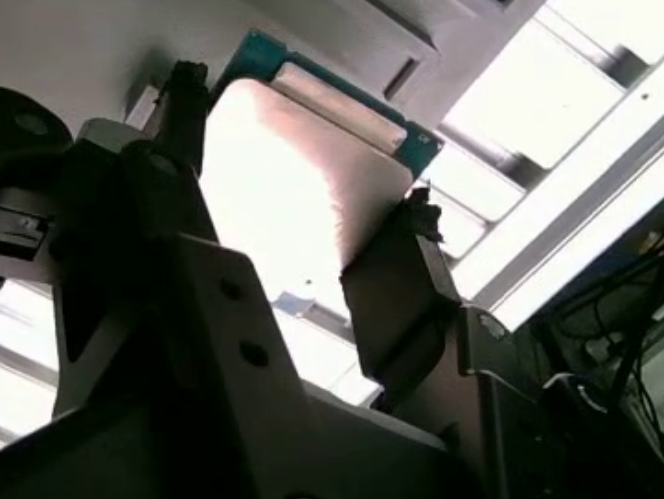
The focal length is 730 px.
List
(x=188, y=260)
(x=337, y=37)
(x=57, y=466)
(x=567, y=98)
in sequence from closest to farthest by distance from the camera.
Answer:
(x=57, y=466)
(x=188, y=260)
(x=337, y=37)
(x=567, y=98)

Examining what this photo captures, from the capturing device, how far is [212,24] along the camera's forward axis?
18.7 centimetres

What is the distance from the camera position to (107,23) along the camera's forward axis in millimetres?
183

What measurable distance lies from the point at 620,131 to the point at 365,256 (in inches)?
4.40

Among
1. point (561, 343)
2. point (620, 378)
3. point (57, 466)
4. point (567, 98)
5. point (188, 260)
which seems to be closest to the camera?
point (57, 466)

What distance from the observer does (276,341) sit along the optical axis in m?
0.083

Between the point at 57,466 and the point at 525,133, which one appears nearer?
the point at 57,466

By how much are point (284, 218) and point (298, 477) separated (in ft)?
0.273

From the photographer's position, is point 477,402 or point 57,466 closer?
point 57,466

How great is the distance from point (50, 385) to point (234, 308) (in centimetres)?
21.2

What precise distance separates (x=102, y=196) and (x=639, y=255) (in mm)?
1290

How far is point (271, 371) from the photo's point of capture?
0.258 ft

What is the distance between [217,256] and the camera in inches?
3.55

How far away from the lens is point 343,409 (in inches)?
3.51

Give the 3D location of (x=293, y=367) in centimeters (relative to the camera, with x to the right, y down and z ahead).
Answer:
(-0.4, 1.3, 8.1)

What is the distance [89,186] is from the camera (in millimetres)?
103

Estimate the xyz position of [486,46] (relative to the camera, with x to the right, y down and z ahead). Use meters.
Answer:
(0.040, -0.054, 0.198)

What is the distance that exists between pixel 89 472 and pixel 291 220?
0.284 ft

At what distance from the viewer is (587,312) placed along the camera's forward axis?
1316 millimetres

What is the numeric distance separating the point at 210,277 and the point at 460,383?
42 millimetres

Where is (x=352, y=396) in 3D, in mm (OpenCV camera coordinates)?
(7, 55, 278)

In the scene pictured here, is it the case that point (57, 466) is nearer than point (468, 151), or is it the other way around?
point (57, 466)

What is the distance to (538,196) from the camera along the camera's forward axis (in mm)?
236
